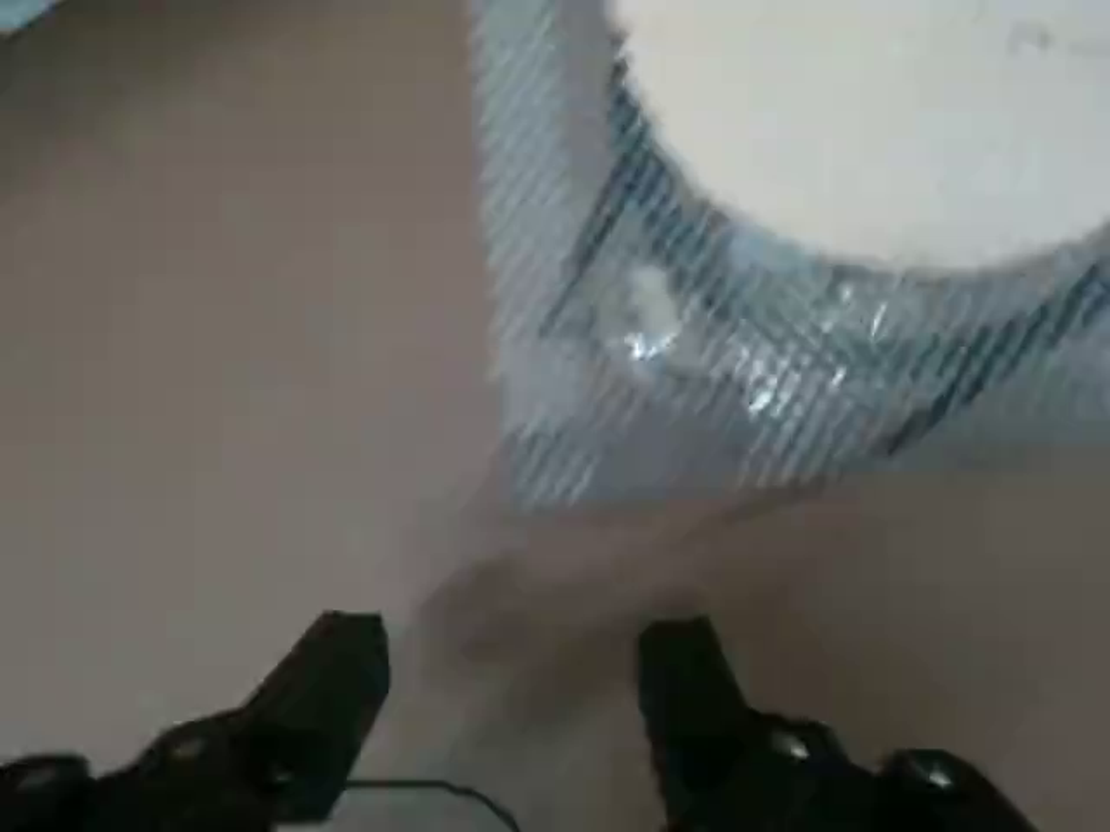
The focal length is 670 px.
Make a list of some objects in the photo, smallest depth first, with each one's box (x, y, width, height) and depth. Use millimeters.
1. white round disc: [610, 0, 500, 277], 84 mm
2. clear plastic packet: [472, 0, 638, 504], 88 mm

